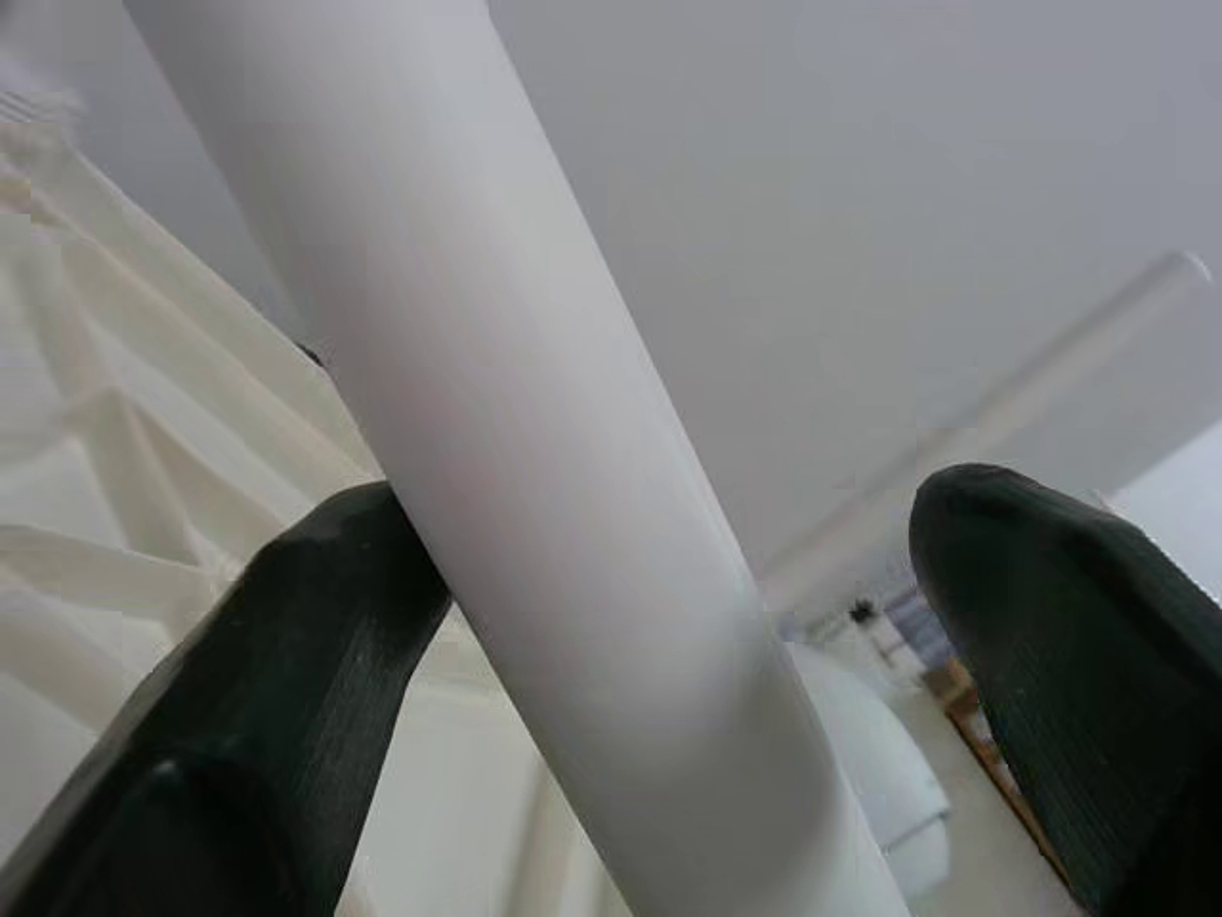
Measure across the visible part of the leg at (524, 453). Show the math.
Actual size ≈ 2.9 cm
Edge pixels: (411, 517), (660, 378)
Size in pixels = √((660 - 411)² + (517 - 378)²) = 285 px
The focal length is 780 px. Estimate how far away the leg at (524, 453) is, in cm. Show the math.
Depth = focal length × actual size / size in pixels = 780 × 2.9 / 285 = 7.9 cm
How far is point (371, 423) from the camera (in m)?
0.07
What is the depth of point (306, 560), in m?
0.07
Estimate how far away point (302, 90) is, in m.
0.07
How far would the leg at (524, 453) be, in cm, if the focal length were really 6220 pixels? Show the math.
Depth = focal length × actual size / size in pixels = 6220 × 2.9 / 285 = 63.3 cm
